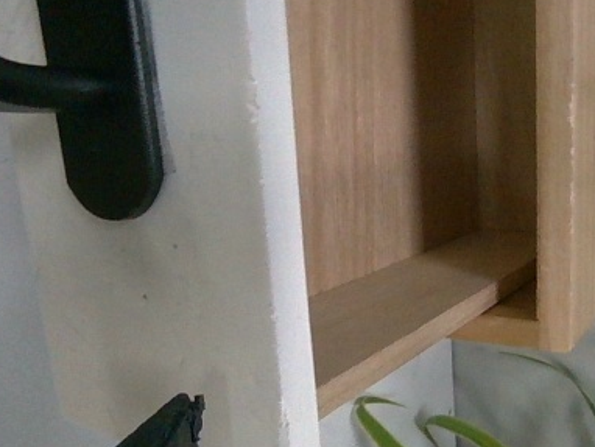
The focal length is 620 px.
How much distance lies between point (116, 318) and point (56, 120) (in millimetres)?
41

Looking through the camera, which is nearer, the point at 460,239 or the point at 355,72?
the point at 355,72

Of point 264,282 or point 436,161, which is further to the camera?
point 436,161

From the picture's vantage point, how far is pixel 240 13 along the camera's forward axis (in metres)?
0.10

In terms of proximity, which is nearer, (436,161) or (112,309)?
(112,309)

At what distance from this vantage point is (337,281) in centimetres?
22.9

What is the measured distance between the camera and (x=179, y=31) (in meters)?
0.10

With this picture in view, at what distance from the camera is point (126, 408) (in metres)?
0.14

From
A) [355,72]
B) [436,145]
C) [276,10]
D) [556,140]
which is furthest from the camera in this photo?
[436,145]

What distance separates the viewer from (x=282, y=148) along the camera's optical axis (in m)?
0.10

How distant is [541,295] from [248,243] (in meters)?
0.13

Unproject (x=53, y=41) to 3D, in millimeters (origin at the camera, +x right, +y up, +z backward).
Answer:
(-43, 33, -120)

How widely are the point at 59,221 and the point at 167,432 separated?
6.6 cm

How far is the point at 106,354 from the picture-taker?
0.456 feet

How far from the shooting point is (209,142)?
0.347ft

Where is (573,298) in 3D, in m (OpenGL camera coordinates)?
(0.089, -0.024, -0.190)

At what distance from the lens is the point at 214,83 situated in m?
0.10

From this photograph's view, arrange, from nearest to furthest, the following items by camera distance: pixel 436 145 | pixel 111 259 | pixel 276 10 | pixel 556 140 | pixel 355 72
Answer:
pixel 276 10 < pixel 111 259 < pixel 556 140 < pixel 355 72 < pixel 436 145

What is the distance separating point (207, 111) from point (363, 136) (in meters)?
0.14

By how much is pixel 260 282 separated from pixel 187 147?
26 millimetres

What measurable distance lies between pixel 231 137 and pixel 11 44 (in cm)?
5.7

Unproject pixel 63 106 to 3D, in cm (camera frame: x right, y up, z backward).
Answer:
(-3.9, 2.0, -11.2)

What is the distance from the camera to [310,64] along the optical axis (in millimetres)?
214
